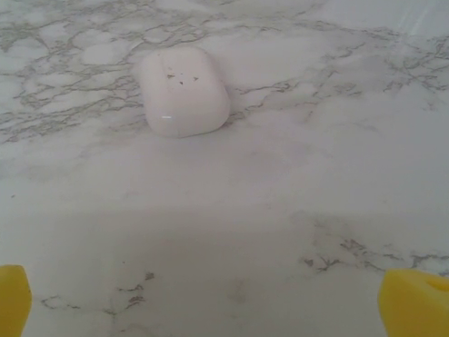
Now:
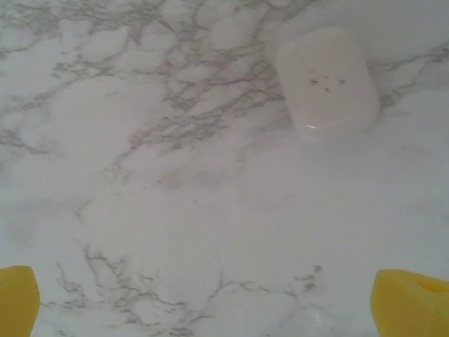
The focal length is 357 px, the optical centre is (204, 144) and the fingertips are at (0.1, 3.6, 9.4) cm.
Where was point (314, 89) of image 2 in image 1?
[169, 82]
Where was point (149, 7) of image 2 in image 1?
[28, 27]
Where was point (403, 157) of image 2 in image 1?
[251, 161]
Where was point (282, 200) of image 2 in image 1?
[120, 197]
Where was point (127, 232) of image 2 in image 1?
out of view
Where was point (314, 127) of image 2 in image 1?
[166, 117]
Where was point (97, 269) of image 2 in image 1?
out of view
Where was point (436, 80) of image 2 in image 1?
[280, 104]
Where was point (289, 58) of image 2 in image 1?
[151, 63]
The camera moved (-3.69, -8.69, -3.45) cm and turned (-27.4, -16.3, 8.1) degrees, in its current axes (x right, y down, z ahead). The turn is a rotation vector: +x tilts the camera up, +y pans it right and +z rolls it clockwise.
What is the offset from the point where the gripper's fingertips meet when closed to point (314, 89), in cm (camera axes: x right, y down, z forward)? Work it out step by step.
Match in image 1: (169, 82)
Lens distortion: small
Without the rotation = (169, 82) rotated by (27.4, 16.3, -8.1) degrees = (252, -130)
Shift in y = -130 − 89 = -219 px
Pixels from centre = -130 − 144 = -274 px
Depth = (focal length × move down − pixels from centre × move ahead) ÷ shift = (357 × (-8.69) − (-274) × (-3.45)) ÷ (-219) = (-3102.33 − 945.3) ÷ (-219) = -4047.63 ÷ (-219) = 18.5 cm
Right of the camera = (x − centre x) × depth ÷ focal length = (314 − 204) × 18.5 ÷ 357 = 5.7 cm
Down from the camera = (y − centre y) × depth ÷ focal length = (89 − 144) × 18.5 ÷ 357 = -2.9 cm
Offset = (right, down, depth) − fingertips = (5.7, -2.9, 18.5) − (0.1, 3.6, 9.4) = (5.6, -6.5, 9.1) cm
Between the fingers? no
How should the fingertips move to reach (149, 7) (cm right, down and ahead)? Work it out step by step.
Match in image 1: (28, 27)
Lens distortion: small
Without the rotation = (28, 27) rotated by (27.4, 16.3, -8.1) degrees = (80, -159)
Shift in y = -159 − 7 = -166 px
Pixels from centre = -159 − 144 = -303 px
Depth = (focal length × move down − pixels from centre × move ahead) ÷ shift = (357 × (-8.69) − (-303) × (-3.45)) ÷ (-166) = (-3102.33 − 1045.35) ÷ (-166) = -4147.68 ÷ (-166) = 25.0 cm
Right of the camera = (x − centre x) × depth ÷ focal length = (149 − 204) × 25.0 ÷ 357 = -3.9 cm
Down from the camera = (y − centre y) × depth ÷ focal length = (7 − 144) × 25.0 ÷ 357 = -9.6 cm
Offset = (right, down, depth) − fingertips = (-3.9, -9.6, 25.0) − (0.1, 3.6, 9.4) = (-4.0, -13.2, 15.6) cm
Between the fingers? no
